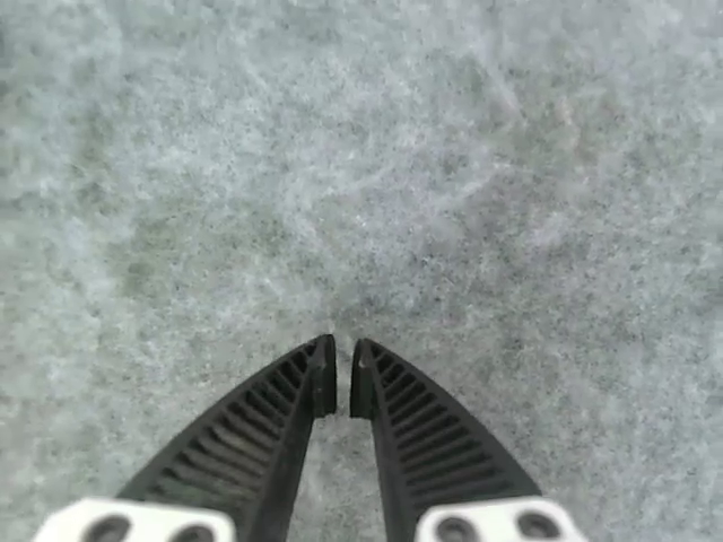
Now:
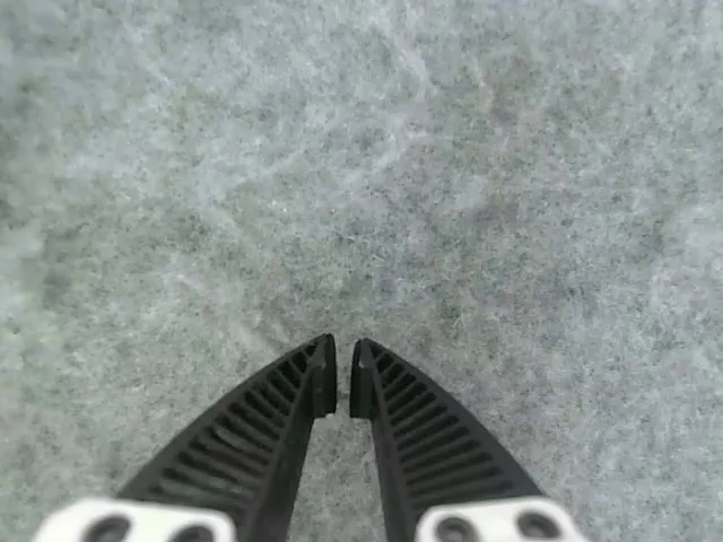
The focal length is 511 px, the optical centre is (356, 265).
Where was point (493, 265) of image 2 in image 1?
[559, 302]
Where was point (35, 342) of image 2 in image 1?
[112, 327]
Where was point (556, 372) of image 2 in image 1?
[610, 414]
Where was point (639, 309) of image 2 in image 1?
[697, 362]
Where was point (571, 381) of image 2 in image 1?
[623, 425]
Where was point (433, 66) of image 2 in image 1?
[522, 99]
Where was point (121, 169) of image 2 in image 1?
[211, 167]
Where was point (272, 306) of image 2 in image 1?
[343, 318]
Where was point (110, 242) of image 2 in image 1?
[194, 237]
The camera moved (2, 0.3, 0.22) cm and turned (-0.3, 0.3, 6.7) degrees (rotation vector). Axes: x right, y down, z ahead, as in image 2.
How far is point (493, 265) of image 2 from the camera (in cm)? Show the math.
In image 1: (559, 302)
Lens distortion: small
With the camera's turn undone = (559, 302) rotated by (0.3, -0.3, -6.7) degrees = (559, 276)
Disparity in x = 559 − 493 = 66 px
Pixels from centre = 559 − 356 = 203 px
Depth = (focal length × move right − pixels from centre × move ahead) / disparity = (511 × 2 − 203 × 0.22) / 66 = (1022 − 44.66) / 66 = 977.34 / 66 = 14.8 cm
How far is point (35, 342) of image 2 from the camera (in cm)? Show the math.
In image 1: (112, 327)
Lens distortion: small
With the camera's turn undone = (112, 327) rotated by (0.3, -0.3, -6.7) degrees = (118, 353)
Disparity in x = 118 − 35 = 83 px
Pixels from centre = 118 − 356 = -238 px
Depth = (focal length × move right − pixels from centre × move ahead) / disparity = (511 × 2 − (-238) × 0.22) / 83 = (1022 − (-52.36)) / 83 = 1074.36 / 83 = 12.9 cm
